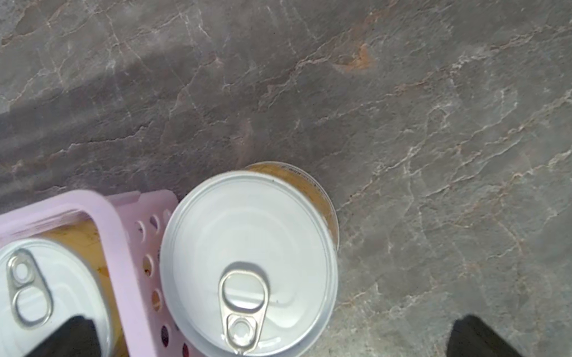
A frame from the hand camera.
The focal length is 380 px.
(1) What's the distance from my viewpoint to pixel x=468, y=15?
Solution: around 194 millimetres
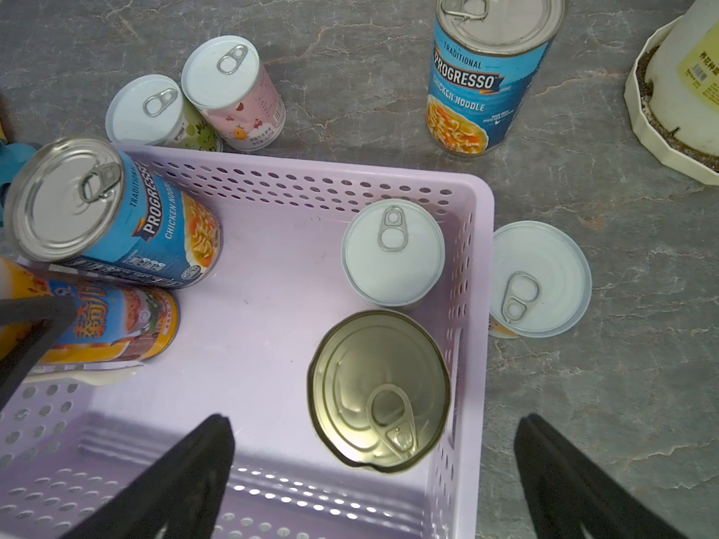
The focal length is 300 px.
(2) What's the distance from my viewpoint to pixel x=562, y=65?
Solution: around 300 millimetres
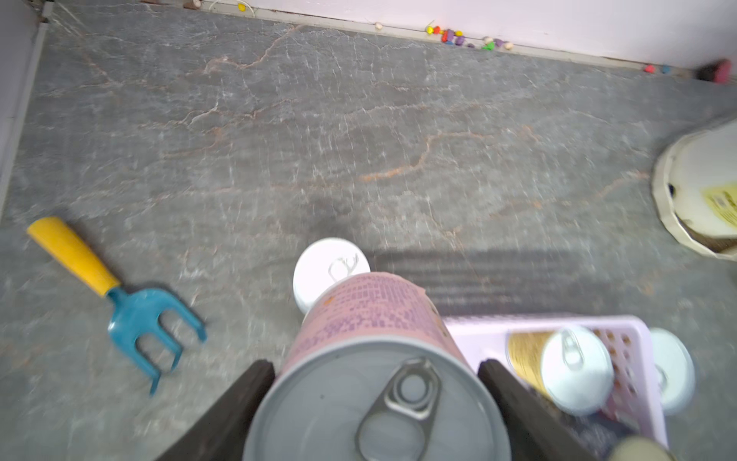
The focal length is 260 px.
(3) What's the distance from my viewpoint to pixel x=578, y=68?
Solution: around 371 millimetres
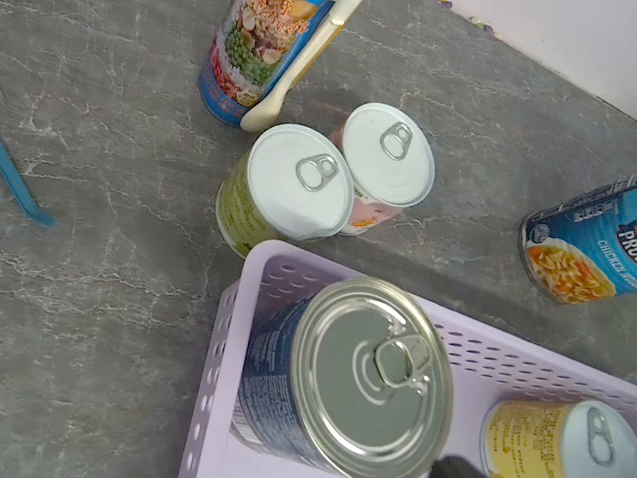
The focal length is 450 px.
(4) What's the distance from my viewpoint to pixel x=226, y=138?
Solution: around 346 millimetres
